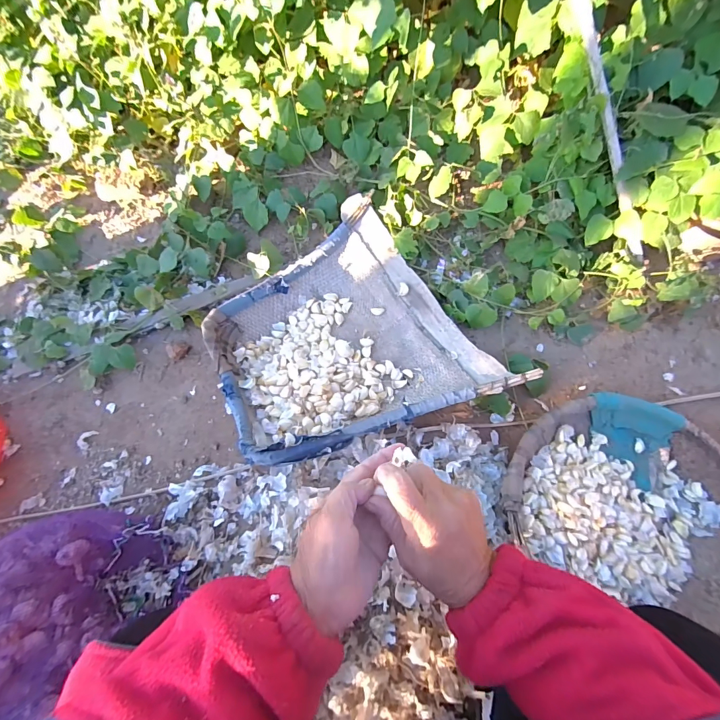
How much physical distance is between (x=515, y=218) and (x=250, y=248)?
2.232 ft

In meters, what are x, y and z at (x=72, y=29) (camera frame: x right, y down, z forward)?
(-0.856, -0.984, 1.126)

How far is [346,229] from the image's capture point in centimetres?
95.6

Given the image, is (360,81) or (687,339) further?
(360,81)

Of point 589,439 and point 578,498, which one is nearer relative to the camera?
point 578,498

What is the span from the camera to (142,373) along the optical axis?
91.6 cm

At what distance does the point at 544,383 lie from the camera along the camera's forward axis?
2.766ft

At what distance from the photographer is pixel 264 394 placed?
2.684ft

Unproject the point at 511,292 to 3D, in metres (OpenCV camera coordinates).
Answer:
(0.347, -0.155, 0.865)

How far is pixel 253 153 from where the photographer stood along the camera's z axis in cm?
100.4

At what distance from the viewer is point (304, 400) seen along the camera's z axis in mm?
794

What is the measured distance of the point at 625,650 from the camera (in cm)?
25.2

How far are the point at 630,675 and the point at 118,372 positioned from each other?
102.7 cm

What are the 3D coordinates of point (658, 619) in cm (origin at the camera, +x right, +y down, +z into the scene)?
(27.5, 24.0, 34.9)

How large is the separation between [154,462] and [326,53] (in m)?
1.105

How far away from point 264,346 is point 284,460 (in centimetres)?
31.0

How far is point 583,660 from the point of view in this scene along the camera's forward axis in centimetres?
24.9

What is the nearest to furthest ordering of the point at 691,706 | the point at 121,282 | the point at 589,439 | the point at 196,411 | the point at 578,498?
1. the point at 691,706
2. the point at 578,498
3. the point at 589,439
4. the point at 196,411
5. the point at 121,282

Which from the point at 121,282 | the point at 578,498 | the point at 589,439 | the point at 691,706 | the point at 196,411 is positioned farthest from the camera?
the point at 121,282

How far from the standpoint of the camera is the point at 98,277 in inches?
39.23

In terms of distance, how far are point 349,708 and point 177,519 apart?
1.447 feet

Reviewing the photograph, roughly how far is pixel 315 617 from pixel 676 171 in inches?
41.17
